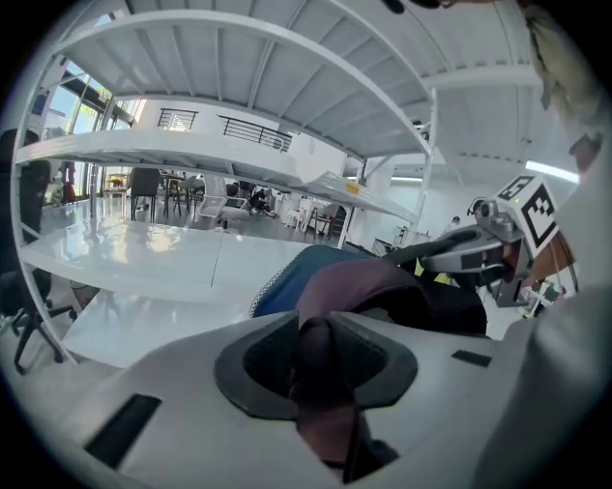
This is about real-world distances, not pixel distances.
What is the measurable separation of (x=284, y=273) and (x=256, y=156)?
0.297 m

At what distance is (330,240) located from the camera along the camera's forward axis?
10.859 ft

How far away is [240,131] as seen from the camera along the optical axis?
15.287 ft

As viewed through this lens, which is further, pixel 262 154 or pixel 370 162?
pixel 370 162

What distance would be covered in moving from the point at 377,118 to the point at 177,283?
1033 millimetres

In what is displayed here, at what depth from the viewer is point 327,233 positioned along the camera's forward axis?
3621mm

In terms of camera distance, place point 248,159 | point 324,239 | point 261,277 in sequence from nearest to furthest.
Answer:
1. point 248,159
2. point 261,277
3. point 324,239

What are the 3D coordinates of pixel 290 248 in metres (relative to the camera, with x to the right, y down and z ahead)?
(-0.098, 0.028, 0.921)

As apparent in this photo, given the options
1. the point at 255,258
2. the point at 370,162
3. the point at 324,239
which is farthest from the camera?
the point at 324,239

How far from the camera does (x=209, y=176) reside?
1.429 m

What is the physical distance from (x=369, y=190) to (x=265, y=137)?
6649 millimetres

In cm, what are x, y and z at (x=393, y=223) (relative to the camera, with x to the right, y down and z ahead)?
(287.6, -69.0, 437.7)

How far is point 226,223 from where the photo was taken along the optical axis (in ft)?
5.497

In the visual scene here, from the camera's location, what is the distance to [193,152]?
0.813ft

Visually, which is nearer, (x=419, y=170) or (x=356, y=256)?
(x=356, y=256)

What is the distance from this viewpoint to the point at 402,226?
13.479 feet

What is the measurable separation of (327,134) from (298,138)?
0.647 metres

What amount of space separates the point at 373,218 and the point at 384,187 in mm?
293

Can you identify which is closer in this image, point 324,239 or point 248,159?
point 248,159

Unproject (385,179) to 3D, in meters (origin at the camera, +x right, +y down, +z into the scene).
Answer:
(0.692, -0.574, 1.121)

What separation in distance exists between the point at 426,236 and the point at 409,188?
5.366ft

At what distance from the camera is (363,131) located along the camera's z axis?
2.317ft

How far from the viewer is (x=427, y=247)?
16.9 centimetres
